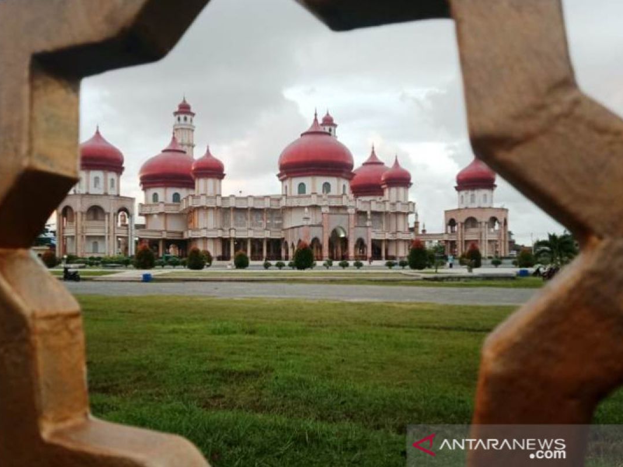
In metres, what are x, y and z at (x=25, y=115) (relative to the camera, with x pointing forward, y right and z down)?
(1.71, -0.83, -0.34)

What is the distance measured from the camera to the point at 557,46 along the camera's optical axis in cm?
128

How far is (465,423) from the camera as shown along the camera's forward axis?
3.70m

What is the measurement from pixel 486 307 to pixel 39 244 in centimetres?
4159

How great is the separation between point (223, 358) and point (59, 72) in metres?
4.10

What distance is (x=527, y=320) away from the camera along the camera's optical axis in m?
1.29

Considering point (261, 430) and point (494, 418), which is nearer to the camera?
point (494, 418)

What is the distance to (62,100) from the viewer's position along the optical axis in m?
1.85

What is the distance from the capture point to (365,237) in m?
44.2

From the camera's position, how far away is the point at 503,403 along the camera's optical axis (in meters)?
1.31

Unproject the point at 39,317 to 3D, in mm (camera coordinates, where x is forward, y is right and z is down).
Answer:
(1670, -770, 239)

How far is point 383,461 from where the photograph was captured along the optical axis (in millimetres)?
3083

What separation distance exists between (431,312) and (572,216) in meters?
8.25

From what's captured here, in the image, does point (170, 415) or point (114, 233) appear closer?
point (170, 415)

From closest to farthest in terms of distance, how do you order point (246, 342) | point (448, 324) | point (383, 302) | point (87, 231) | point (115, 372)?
1. point (115, 372)
2. point (246, 342)
3. point (448, 324)
4. point (383, 302)
5. point (87, 231)

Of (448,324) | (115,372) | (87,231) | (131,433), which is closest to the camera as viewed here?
(131,433)

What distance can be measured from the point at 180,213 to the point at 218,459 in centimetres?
4803

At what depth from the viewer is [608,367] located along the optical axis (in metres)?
1.23

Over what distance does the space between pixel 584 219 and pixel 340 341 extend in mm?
5370

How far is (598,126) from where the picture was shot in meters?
1.26

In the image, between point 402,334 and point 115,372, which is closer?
point 115,372

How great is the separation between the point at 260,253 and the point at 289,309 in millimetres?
37610

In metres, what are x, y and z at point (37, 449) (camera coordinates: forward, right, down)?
(1.63, -0.76, 0.60)
